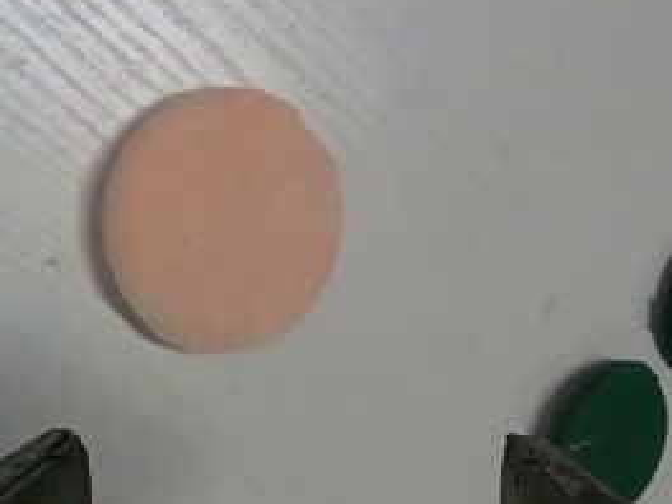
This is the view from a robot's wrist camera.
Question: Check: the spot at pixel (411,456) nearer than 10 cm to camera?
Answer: No

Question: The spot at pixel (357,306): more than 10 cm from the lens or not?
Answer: Yes

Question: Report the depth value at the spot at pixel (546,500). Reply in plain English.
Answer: Relative to the camera, the spot at pixel (546,500) sits at a depth of 11.6 cm.

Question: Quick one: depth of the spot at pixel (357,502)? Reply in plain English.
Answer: In camera coordinates, the spot at pixel (357,502) has a depth of 26.6 cm.

